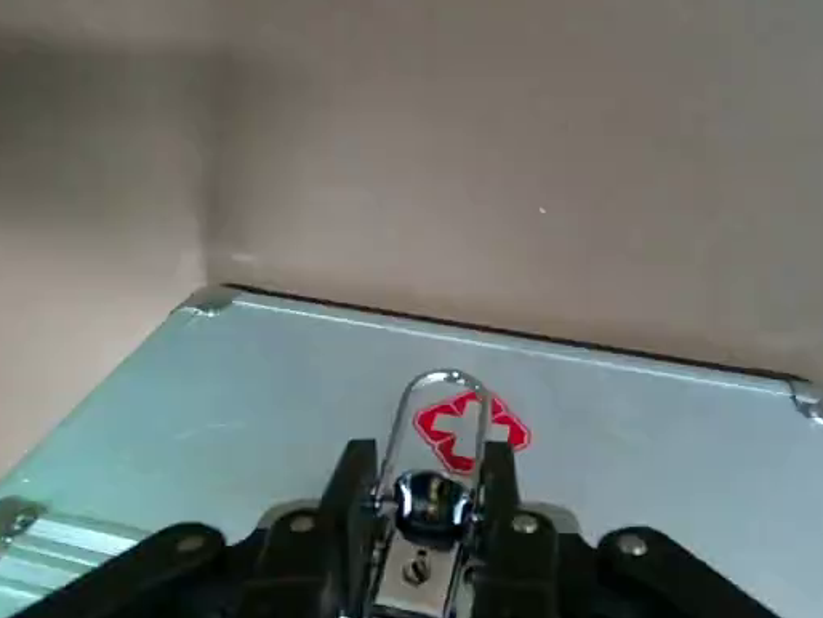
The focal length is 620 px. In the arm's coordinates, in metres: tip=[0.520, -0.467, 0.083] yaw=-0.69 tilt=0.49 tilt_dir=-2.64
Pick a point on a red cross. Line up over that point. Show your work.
Red cross: at (469, 429)
Spot straight below the gripper: (432, 474)
Gap right in the picture ≈ 0.004 m
Gap up in the picture ≈ -0.011 m (as if seen from straight overhead; perspective puts the point's pixel above the landing spot)
Picture right, in the arm's axes = (cos(yaw), sin(yaw)) = (cos(-0.69), sin(-0.69)) = (0.771, -0.637)
Picture up, in the arm's axes = (-sin(yaw), cos(yaw)) = (0.637, 0.771)
Move = gap right × picture right + gap up × picture up = 0.004 × (0.771, -0.637) + (-0.011) × (0.637, 0.771) = (-0.004, -0.011) m
New position = tip + move = (0.520, -0.467) + (-0.004, -0.011) = (0.516, -0.478) m
Distance to move = √((-0.004)² + (-0.011)²) = 0.012 m
Lined up before moving (within 0.02 m)? 0.012 < 0.02, so yes
